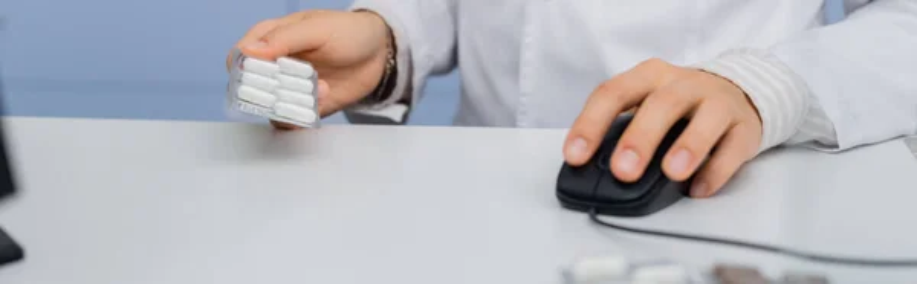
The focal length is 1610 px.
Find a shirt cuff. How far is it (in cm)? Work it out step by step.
Position in the image: (767, 92)
Opposite edges: (729, 51), (821, 132)
Span in the image = sqrt((821 - 729)^2 + (132 - 51)^2) = 123 px
Physical span: about 7.5 cm
Depth = focal length * physical span / span in the image = 1610 * 7.5 / 123 = 98.2 cm
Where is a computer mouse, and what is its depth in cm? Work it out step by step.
Position in the image: (616, 191)
Opposite edges: (557, 191), (690, 179)
Span in the image = sqrt((690 - 557)^2 + (191 - 179)^2) = 134 px
Physical span: about 7.5 cm
Depth = focal length * physical span / span in the image = 1610 * 7.5 / 134 = 90.1 cm
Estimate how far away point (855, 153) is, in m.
1.005
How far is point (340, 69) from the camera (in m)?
1.148
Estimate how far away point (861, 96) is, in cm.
104.3
